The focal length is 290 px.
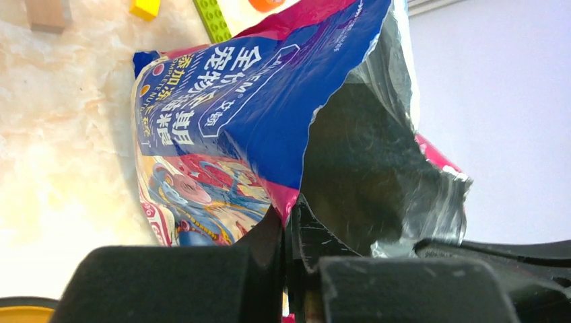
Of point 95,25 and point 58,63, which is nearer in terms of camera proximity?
point 58,63

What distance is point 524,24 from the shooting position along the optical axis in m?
0.551

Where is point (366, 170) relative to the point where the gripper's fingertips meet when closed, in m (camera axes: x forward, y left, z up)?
(0.042, -0.050, 0.013)

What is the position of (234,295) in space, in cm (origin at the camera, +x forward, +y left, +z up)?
(3.0, 0.6, -1.4)

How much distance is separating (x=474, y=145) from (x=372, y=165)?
0.589m

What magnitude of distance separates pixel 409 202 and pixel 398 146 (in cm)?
4.1

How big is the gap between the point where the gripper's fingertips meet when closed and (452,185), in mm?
112

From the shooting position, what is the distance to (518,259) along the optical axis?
0.192 metres

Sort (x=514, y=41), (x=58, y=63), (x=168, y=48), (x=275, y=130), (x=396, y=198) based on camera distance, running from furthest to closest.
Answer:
(x=514, y=41) → (x=168, y=48) → (x=58, y=63) → (x=396, y=198) → (x=275, y=130)

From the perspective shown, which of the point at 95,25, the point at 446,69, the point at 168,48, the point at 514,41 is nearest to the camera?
the point at 95,25

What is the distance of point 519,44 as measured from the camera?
22.13 inches

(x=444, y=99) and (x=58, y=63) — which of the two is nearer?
(x=58, y=63)

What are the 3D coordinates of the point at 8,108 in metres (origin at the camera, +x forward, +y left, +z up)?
(0.274, 0.268, 0.051)

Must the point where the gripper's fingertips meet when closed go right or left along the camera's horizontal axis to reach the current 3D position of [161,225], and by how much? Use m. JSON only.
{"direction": "left", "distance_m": 0.147}

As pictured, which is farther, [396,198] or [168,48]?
[168,48]

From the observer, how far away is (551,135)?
0.560m

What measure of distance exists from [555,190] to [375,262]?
2.461 feet

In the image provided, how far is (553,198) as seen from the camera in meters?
0.578

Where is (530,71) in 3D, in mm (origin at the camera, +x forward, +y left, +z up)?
(560, -467, 175)

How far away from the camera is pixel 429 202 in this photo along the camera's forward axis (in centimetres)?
19.4

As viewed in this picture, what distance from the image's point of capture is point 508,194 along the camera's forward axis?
24.78 inches

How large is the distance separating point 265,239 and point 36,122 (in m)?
0.326

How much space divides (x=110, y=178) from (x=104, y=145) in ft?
0.129

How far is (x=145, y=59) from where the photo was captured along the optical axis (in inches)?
13.24

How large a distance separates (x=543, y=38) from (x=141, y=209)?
0.740 m

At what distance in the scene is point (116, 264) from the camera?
0.032m

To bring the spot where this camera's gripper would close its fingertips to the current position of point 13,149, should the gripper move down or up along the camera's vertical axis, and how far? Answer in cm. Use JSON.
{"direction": "up", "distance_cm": 3.1}
